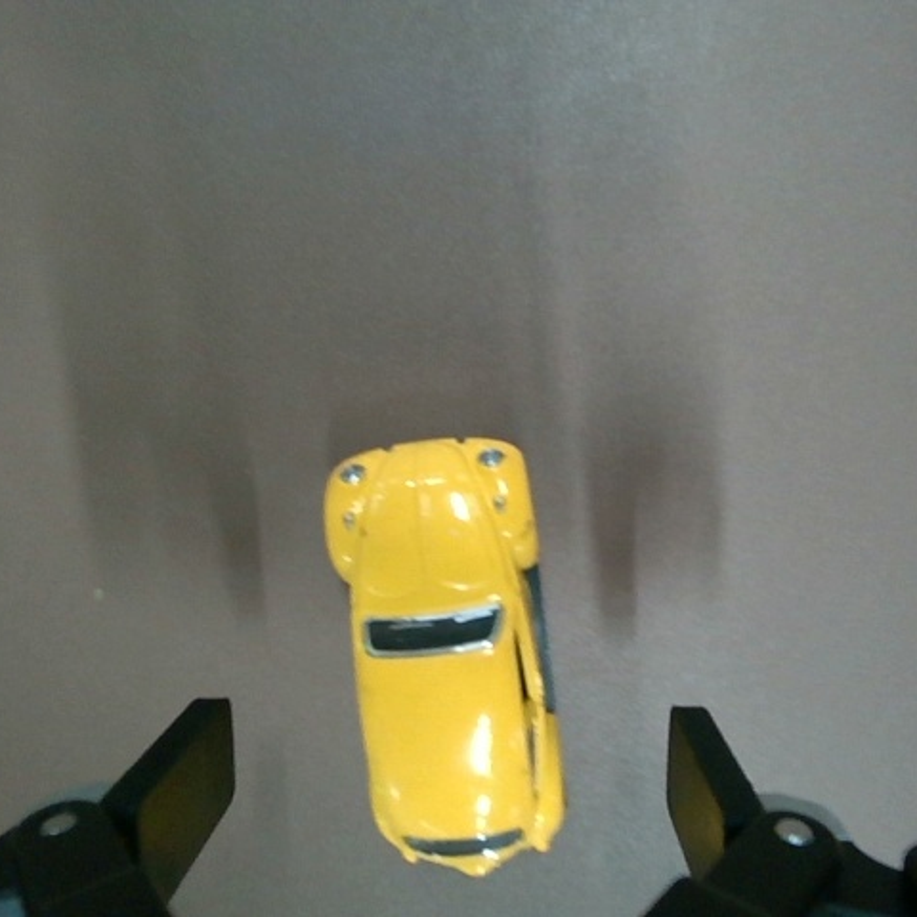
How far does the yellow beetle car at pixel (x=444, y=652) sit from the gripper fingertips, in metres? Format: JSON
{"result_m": 0.026}
